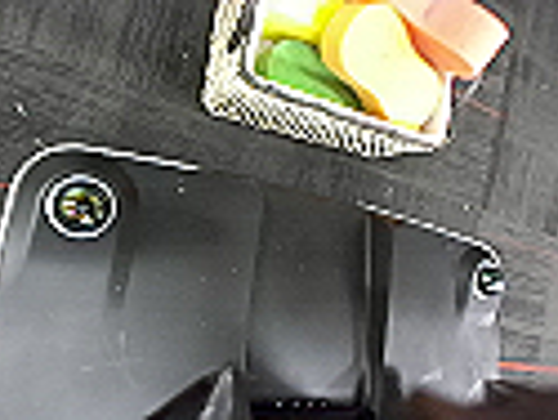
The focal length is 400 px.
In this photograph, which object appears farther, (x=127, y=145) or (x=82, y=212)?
(x=127, y=145)

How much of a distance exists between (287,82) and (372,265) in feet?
1.06

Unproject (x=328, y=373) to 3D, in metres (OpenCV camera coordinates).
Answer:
(0.060, 0.200, 0.484)

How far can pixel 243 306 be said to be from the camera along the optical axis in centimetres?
42.2

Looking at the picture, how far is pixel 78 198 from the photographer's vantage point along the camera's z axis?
0.34m

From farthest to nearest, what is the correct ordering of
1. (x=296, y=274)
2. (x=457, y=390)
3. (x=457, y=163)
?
(x=457, y=163)
(x=457, y=390)
(x=296, y=274)

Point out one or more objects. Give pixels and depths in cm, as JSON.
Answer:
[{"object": "basket", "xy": [296, 113], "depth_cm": 61.0}]

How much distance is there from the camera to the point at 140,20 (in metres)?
0.62

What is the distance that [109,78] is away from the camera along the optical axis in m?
0.61

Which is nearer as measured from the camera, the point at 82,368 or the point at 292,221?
the point at 82,368

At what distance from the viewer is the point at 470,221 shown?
0.99 metres

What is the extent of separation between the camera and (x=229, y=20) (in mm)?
604

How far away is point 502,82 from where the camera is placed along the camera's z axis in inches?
40.21

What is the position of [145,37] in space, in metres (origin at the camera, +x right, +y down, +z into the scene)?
(-0.208, -0.267, 0.629)

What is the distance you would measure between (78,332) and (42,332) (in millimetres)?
27

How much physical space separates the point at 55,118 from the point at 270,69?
32.6cm

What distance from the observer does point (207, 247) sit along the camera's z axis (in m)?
0.40

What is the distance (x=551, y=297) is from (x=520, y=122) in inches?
20.51
